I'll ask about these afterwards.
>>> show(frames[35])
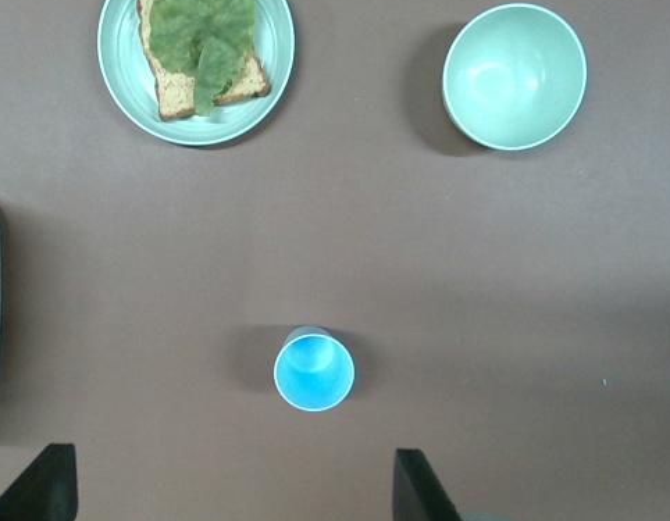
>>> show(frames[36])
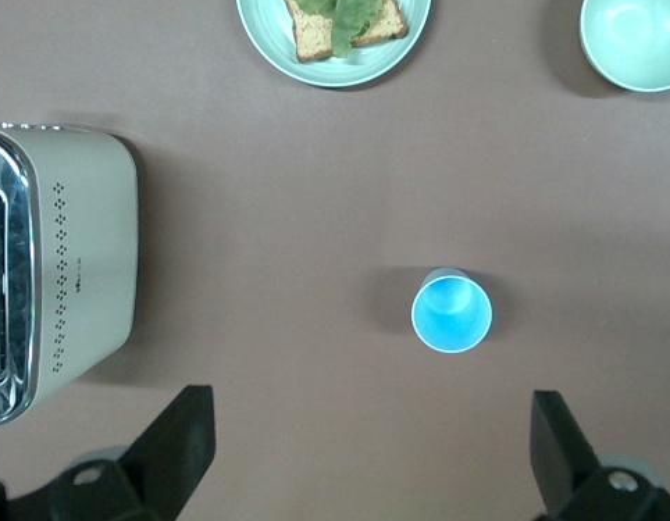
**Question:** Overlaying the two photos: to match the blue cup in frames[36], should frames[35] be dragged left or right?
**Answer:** Right.

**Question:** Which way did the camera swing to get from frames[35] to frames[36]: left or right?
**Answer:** Left.

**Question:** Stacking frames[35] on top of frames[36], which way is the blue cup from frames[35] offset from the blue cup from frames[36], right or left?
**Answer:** Left.

